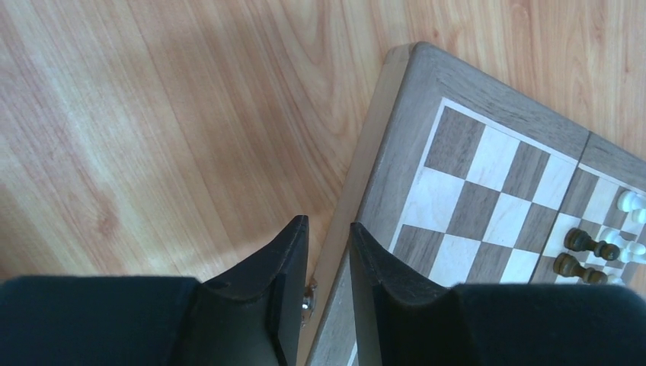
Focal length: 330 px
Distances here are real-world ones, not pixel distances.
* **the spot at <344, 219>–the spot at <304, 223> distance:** 3.4 centimeters
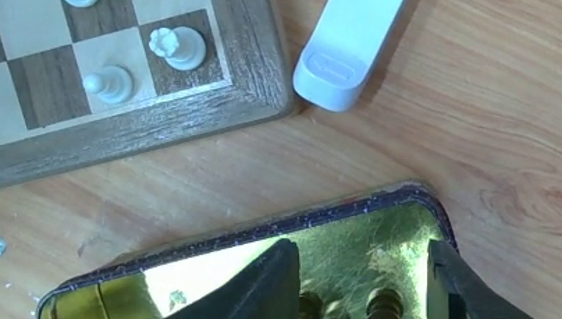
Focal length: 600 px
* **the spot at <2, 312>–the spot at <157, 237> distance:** 8.9 centimeters
